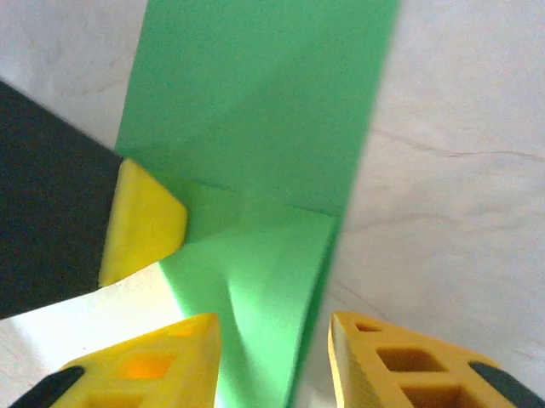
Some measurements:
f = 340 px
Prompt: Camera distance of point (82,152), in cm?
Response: Approximately 8.2 centimetres.

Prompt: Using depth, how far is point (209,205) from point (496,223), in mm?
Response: About 90 millimetres.

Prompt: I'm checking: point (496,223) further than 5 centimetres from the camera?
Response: yes

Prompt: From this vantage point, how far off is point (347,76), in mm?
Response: Looks like 106 millimetres.

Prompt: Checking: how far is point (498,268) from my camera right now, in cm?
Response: Roughly 9.1 centimetres.

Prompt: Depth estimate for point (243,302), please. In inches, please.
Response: I'd estimate 4.6 inches.

